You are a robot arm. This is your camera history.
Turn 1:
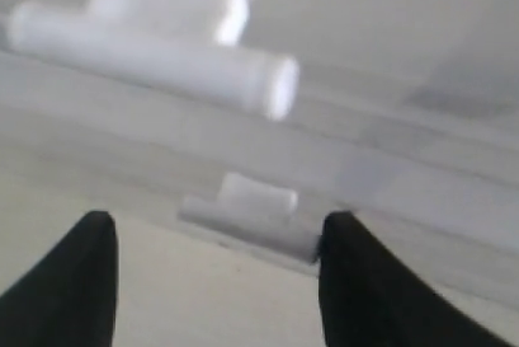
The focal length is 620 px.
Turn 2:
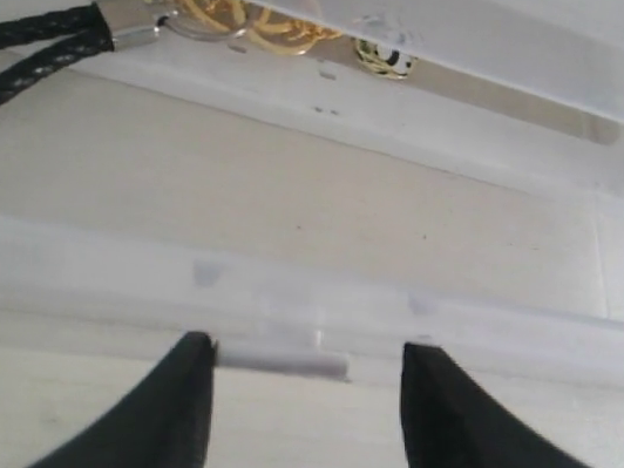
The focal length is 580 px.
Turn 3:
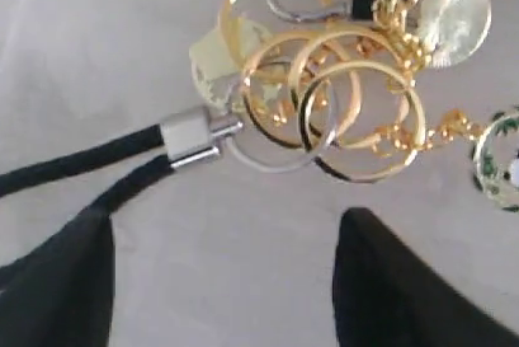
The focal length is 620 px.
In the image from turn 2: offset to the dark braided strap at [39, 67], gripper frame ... 7.4 cm left, 5.6 cm up, 6.0 cm forward.
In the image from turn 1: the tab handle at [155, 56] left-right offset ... 0.7 cm left.
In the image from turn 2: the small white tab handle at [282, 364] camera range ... 15.9 cm.
